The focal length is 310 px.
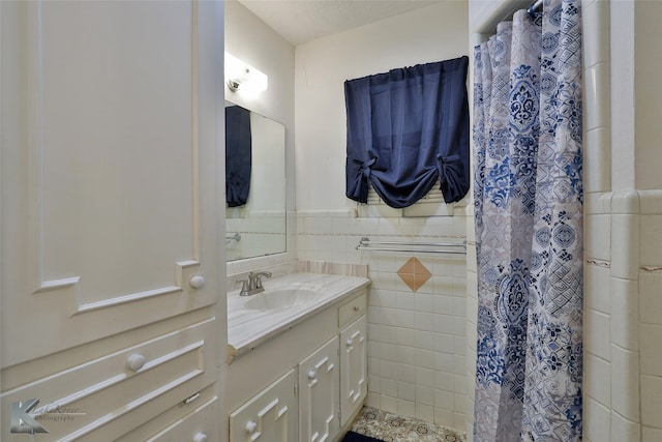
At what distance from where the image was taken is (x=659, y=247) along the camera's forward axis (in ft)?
2.29

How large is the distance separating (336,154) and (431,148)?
657 millimetres

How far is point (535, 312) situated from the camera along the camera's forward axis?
3.17ft

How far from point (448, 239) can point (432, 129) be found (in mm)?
681

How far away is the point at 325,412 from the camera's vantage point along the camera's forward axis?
5.14 feet

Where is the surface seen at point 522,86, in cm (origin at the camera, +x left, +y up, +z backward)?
(-67, 47, -106)

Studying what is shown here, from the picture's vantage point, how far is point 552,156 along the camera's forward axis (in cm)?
93

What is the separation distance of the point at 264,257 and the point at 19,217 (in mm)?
1512

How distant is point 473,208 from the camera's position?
1.38 m

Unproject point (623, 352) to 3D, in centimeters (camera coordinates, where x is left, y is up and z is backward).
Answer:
(-70, -31, -73)

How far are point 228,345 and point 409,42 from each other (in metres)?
2.03

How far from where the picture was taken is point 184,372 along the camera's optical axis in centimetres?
83

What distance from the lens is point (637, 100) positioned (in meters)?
0.73

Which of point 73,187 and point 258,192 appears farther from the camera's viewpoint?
point 258,192

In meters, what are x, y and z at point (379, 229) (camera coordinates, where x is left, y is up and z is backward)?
(-0.32, -0.06, -2.06)

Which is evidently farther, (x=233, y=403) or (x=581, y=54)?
(x=233, y=403)

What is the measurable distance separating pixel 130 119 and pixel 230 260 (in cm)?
117

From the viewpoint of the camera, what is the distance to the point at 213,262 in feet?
3.05

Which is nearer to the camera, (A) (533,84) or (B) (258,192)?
(A) (533,84)

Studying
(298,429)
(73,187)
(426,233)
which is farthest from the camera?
(426,233)

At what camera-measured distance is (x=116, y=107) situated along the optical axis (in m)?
0.69

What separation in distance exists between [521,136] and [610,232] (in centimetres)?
44

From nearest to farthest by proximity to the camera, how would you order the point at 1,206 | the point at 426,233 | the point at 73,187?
the point at 1,206
the point at 73,187
the point at 426,233
